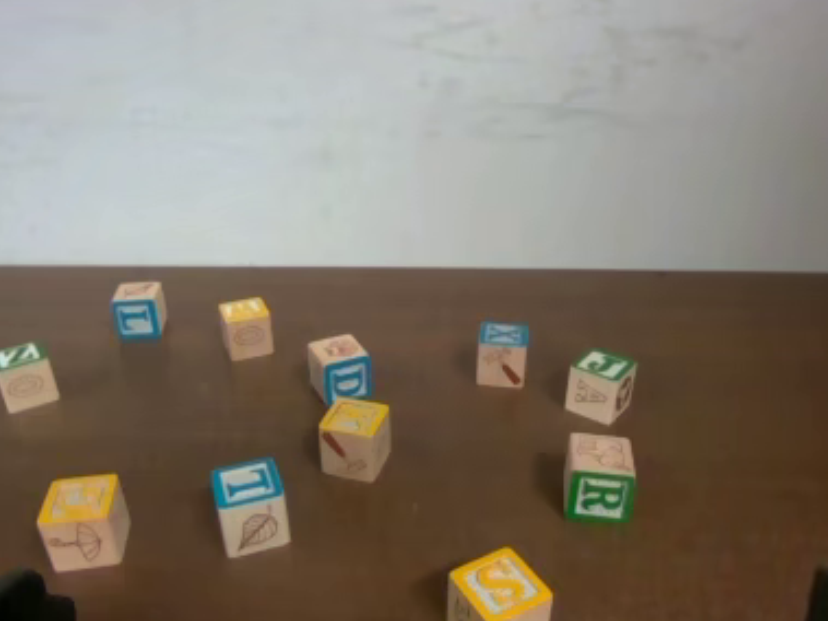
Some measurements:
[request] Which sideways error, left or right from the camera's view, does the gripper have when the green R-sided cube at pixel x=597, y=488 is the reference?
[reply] left
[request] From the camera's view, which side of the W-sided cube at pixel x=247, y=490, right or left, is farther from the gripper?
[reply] left
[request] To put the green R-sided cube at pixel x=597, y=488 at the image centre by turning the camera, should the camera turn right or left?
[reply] right
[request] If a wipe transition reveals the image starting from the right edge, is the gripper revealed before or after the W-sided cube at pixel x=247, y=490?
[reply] before
